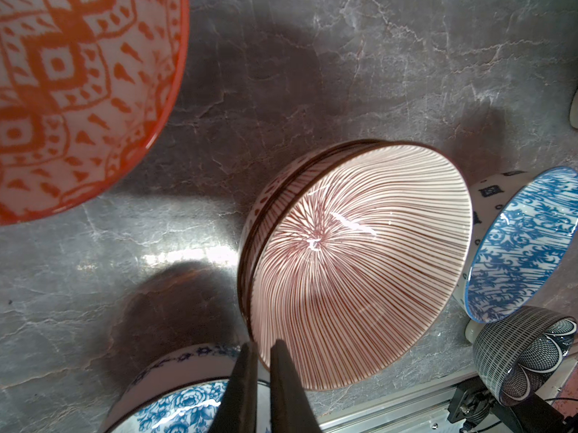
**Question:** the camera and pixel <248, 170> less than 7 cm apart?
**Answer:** nope

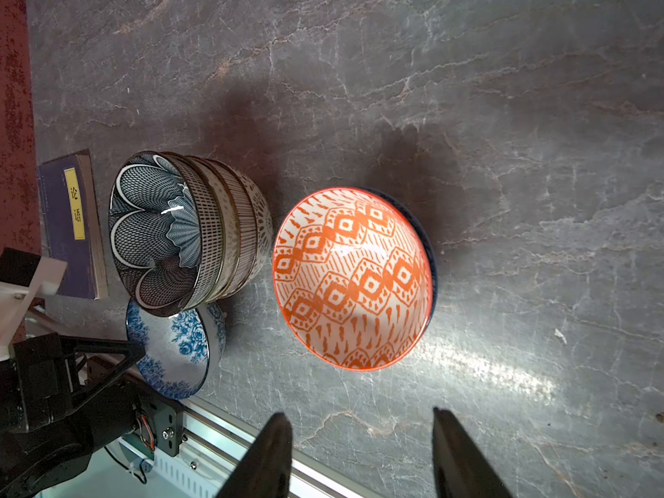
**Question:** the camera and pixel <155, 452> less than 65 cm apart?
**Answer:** yep

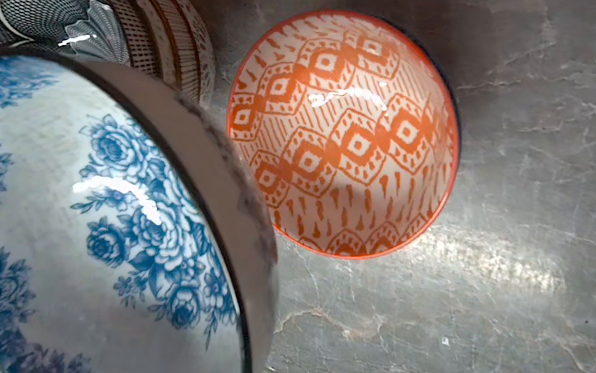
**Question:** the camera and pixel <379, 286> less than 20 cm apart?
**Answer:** nope

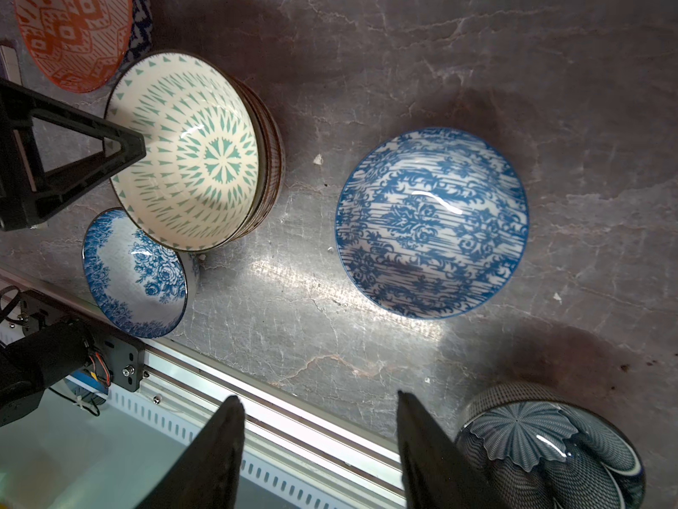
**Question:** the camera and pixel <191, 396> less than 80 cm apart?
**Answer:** yep

